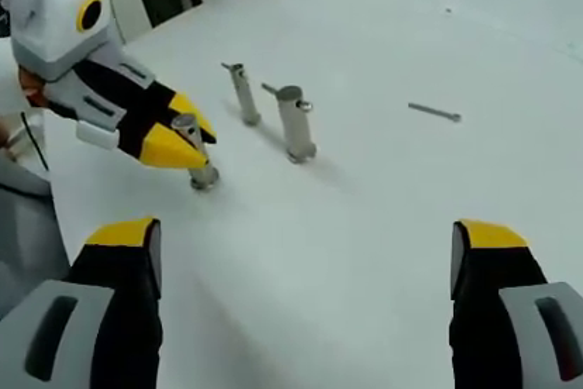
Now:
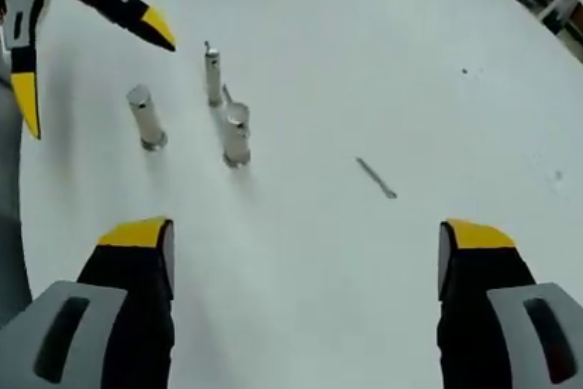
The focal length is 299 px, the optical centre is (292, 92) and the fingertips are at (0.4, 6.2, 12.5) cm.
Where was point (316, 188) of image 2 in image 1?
[390, 142]
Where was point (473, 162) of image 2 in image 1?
[502, 67]
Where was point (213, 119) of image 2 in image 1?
[259, 135]
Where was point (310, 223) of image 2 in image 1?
[405, 172]
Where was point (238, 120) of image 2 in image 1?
[294, 99]
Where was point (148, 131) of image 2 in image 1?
[197, 171]
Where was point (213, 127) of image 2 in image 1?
[263, 141]
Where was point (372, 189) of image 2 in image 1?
[438, 121]
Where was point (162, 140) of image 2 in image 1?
[214, 176]
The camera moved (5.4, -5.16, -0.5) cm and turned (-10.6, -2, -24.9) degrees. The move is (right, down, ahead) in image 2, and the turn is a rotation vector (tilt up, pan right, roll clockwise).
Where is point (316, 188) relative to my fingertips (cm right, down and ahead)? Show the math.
Same point in image 1: (390, 142)
Lens distortion: small
Without the rotation = (390, 142) rotated by (10.6, 2, 24.9) degrees = (381, 126)
Parallax in x = 381 - 316 = 65 px
Pixels from centre = 381 - 292 = 89 px
Depth = (focal length * move right - pixels from centre * move ahead) / parallax = (299 * 5.4 - 89 * (-0.5)) / 65 = (1614.6 - (-44.5)) / 65 = 1659.1 / 65 = 25.5 cm
Right of the camera ≈ 2.1 cm
Down from the camera ≈ 8.5 cm
From the fingertips = (right, down, depth) - fingertips = (2.1, 8.5, 25.5) - (0.4, 6.2, 12.5) = (1.7, 2.3, 13.0) cm
Would closing now pinch that exact spot? no
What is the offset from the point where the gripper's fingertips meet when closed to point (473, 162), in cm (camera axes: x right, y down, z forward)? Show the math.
Same point in image 1: (502, 67)
Lens distortion: large, but it mostly cancels out here
Without the rotation = (502, 67) rotated by (10.6, 2, 24.9) degrees = (521, 108)
Parallax in y = 108 - 162 = -54 px
Pixels from centre = 108 - 92 = 16 px
Depth = (focal length * move down - pixels from centre * move ahead) / parallax = (299 * (-5.16) - 16 * (-0.5)) / (-54) = (-1542.84 - (-8)) / (-54) = -1534.84 / (-54) = 28.4 cm
Right of the camera ≈ 20.3 cm
Down from the camera ≈ 7.9 cm
From the fingertips = (right, down, depth) - fingertips = (20.3, 7.9, 28.4) - (0.4, 6.2, 12.5) = (19.9, 1.7, 15.9) cm
Would closing now pinch that exact spot? no
